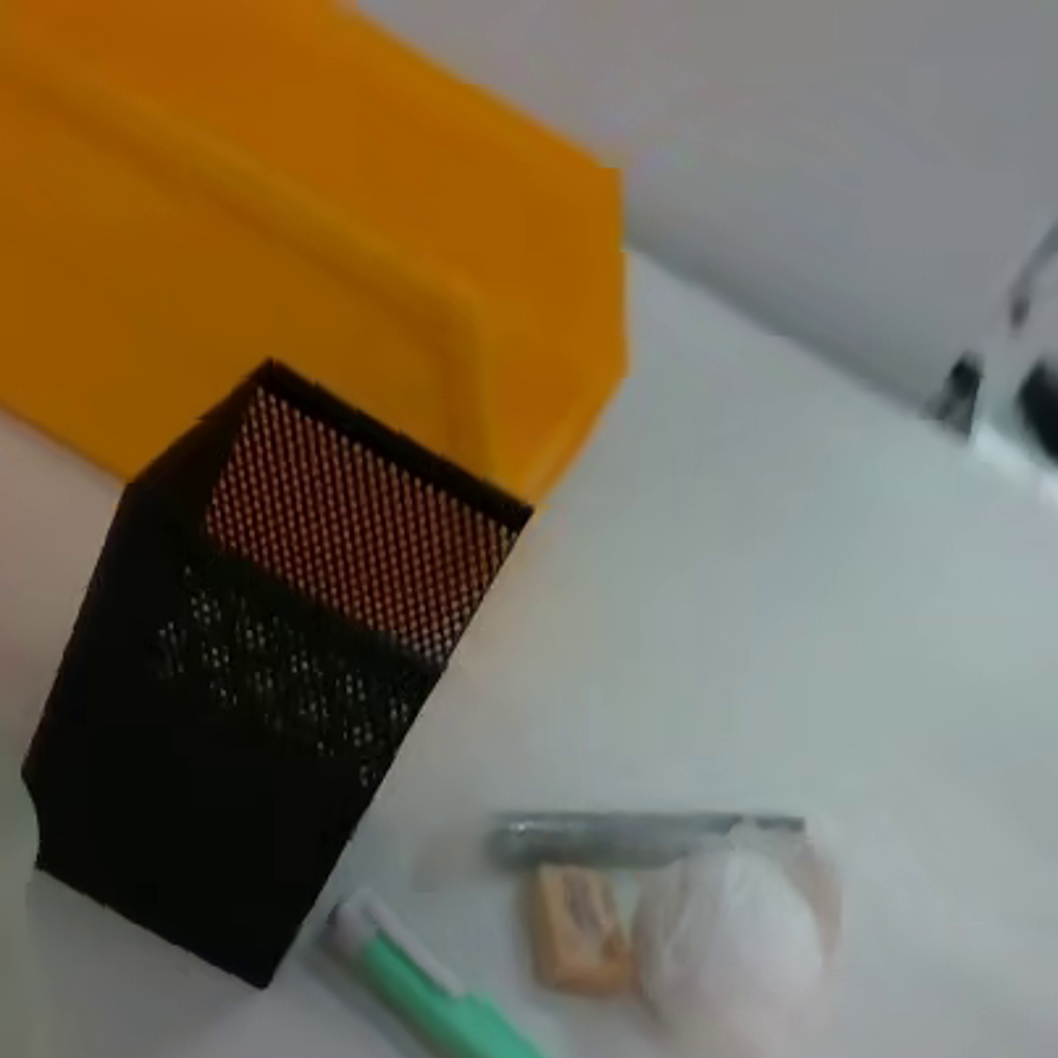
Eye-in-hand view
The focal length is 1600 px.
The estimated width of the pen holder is 6.9 centimeters.
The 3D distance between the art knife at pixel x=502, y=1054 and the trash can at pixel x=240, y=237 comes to 21.9 centimeters.
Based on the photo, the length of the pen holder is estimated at 12.6 centimeters.
